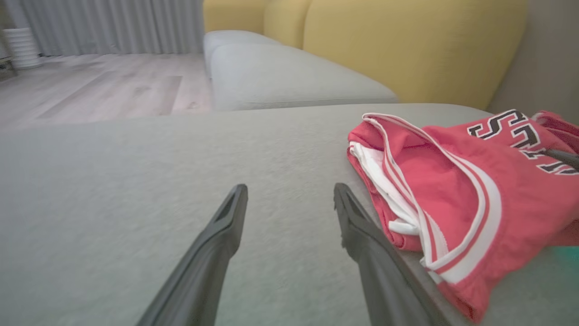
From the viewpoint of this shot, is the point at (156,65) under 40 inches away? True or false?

False.

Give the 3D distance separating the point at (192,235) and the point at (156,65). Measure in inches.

111.8 inches.

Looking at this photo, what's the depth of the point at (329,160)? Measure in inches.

9.7 inches.

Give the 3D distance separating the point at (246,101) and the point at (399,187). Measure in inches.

18.8 inches.

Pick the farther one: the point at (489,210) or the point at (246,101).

The point at (246,101).

